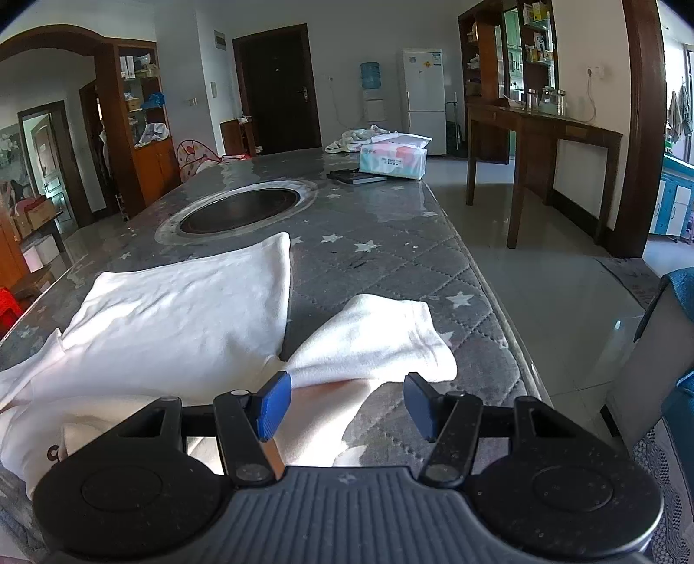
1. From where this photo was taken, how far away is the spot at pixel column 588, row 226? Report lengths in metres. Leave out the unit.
1.72
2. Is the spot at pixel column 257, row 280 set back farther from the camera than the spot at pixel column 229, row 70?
no
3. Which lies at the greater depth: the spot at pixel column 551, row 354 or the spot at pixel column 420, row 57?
spot at pixel column 420, row 57
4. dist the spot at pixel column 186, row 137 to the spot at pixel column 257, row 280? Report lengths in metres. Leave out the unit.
3.90
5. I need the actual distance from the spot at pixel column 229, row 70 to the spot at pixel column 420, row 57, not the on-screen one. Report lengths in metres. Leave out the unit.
2.51
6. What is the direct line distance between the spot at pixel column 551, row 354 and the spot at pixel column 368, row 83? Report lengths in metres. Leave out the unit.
3.96
